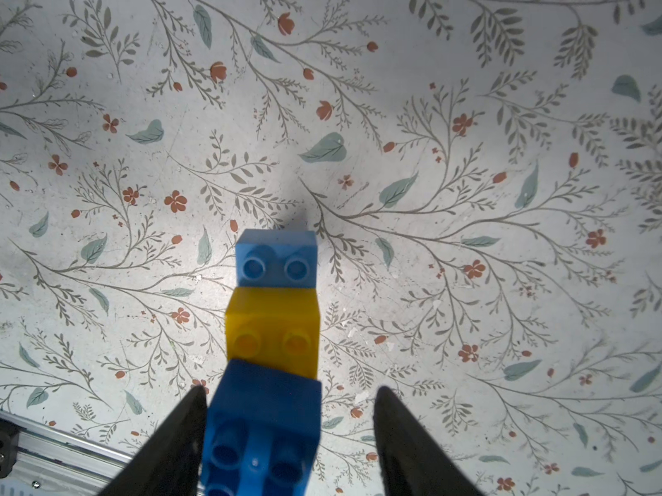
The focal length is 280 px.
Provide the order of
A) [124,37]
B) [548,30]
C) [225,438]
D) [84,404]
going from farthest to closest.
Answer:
[84,404] → [548,30] → [124,37] → [225,438]

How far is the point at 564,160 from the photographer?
0.226 meters

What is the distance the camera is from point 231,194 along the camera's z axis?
0.206m

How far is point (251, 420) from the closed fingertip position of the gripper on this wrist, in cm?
2.4

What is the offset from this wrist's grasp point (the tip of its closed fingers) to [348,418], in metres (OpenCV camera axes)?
(0.028, 0.108, 0.188)

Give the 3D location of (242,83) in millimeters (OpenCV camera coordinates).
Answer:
(-62, -107, 185)

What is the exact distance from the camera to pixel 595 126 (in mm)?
221

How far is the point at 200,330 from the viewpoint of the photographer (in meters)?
0.239

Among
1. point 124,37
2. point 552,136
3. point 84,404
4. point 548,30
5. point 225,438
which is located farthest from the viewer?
point 84,404

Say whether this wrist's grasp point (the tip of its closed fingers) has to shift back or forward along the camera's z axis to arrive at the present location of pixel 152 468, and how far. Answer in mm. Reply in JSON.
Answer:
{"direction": "back", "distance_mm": 38}

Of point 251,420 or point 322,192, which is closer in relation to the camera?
point 251,420

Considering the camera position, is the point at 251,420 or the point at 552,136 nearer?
the point at 251,420

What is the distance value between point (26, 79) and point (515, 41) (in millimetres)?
336

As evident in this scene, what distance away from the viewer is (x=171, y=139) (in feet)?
0.622

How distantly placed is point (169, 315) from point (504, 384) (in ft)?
1.026

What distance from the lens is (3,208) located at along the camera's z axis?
0.189 metres

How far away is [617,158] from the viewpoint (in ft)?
0.752

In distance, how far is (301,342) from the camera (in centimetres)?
9.0

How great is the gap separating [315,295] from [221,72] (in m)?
0.167

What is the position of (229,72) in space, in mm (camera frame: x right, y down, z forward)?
(-71, -113, 182)

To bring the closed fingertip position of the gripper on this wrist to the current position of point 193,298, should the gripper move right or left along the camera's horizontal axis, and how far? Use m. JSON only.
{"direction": "left", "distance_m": 0.107}

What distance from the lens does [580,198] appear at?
0.236 meters

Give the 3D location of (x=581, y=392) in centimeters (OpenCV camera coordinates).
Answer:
(22.6, 12.4, 29.4)

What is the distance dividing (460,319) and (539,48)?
0.190 m

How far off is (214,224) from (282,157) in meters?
0.073

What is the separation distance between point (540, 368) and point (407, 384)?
119mm

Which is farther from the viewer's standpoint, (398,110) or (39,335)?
(39,335)
